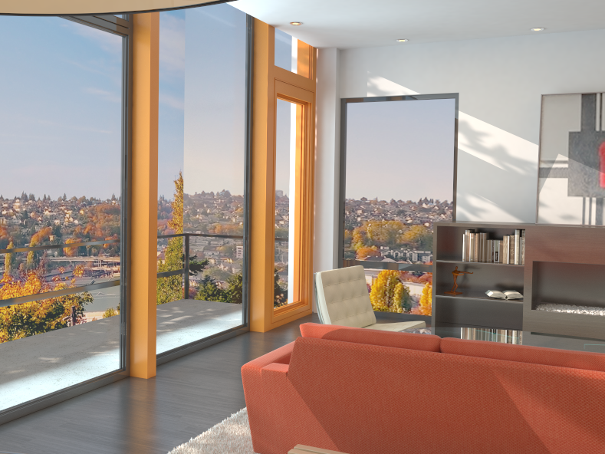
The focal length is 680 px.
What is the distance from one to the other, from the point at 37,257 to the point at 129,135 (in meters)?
1.24

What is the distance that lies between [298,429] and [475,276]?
4626 mm

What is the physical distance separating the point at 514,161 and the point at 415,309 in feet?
6.55

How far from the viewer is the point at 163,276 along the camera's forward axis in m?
5.70

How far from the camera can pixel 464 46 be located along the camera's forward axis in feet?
24.5

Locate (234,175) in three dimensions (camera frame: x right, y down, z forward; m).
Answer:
(-0.68, -0.51, 6.72)

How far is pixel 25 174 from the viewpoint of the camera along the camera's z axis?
429cm

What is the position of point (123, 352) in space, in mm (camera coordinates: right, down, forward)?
(-1379, 967, 5240)

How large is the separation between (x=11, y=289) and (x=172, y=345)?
1890mm

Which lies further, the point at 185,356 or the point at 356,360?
the point at 185,356

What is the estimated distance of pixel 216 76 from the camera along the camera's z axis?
6.34m

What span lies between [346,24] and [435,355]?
474cm

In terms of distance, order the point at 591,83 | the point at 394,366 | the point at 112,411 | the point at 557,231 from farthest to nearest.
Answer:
the point at 591,83 > the point at 557,231 > the point at 112,411 > the point at 394,366

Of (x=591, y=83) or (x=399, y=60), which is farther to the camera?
(x=399, y=60)

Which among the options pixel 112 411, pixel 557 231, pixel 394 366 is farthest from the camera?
pixel 557 231

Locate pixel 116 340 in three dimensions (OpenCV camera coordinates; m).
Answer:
(-1.42, 0.86, 5.18)

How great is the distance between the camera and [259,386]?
3.22 meters

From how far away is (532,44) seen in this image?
719cm

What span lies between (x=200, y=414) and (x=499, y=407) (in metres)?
2.28

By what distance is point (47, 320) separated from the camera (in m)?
4.52

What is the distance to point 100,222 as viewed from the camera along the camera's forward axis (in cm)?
495

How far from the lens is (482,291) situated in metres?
7.37
